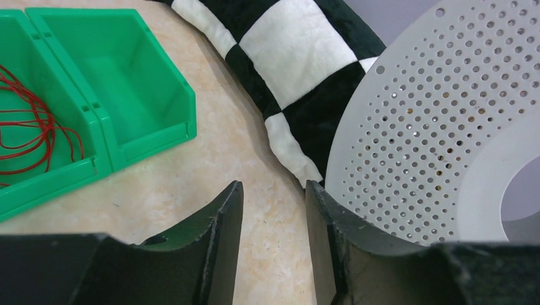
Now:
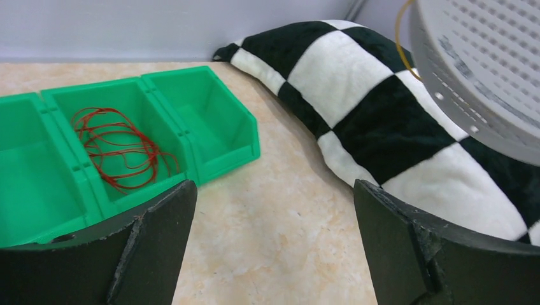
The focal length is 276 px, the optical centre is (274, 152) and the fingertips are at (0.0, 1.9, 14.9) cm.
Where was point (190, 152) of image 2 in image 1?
[100, 133]
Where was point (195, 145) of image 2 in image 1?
[107, 124]
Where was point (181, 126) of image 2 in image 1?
[88, 96]
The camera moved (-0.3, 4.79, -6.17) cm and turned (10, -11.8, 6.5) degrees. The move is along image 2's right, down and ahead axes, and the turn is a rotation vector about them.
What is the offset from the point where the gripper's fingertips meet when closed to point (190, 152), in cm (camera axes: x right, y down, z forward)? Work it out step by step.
In image 1: (100, 133)
Lens distortion: small
Without the rotation = (100, 133) rotated by (-10, 11.8, -6.5) degrees = (172, 196)
Parallax in y = 196 - 152 = 44 px
Pixels from centre = 196 - 152 = 44 px
Depth = (focal length · move down - pixels from centre · move ahead) / parallax = (276 · 4.79 - 44 · (-6.17)) / 44 = (1322.04 - (-271.48)) / 44 = 1593.52 / 44 = 36.2 cm
Right of the camera = (x - centre x) · depth / focal length = (190 - 274) · 36.2 / 276 = -11.0 cm
Down from the camera = (y - centre y) · depth / focal length = (152 - 152) · 36.2 / 276 = 0.0 cm
Offset = (right, down, depth) - fingertips = (-11.0, 0.0, 36.2) - (0.0, 1.9, 14.9) = (-11.0, -1.9, 21.3) cm
Is that point where the fingertips would close? no
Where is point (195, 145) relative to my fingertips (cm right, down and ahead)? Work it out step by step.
In image 1: (107, 124)
Lens distortion: small
Without the rotation = (107, 124) rotated by (-10, 11.8, -6.5) degrees = (177, 187)
Parallax in y = 187 - 145 = 42 px
Pixels from centre = 187 - 152 = 35 px
Depth = (focal length · move down - pixels from centre · move ahead) / parallax = (276 · 4.79 - 35 · (-6.17)) / 42 = (1322.04 - (-215.95)) / 42 = 1537.99 / 42 = 36.6 cm
Right of the camera = (x - centre x) · depth / focal length = (195 - 274) · 36.6 / 276 = -10.5 cm
Down from the camera = (y - centre y) · depth / focal length = (145 - 152) · 36.6 / 276 = -0.9 cm
Offset = (right, down, depth) - fingertips = (-10.5, -0.9, 36.6) - (0.0, 1.9, 14.9) = (-10.5, -2.8, 21.7) cm
Is that point where the fingertips would close? no
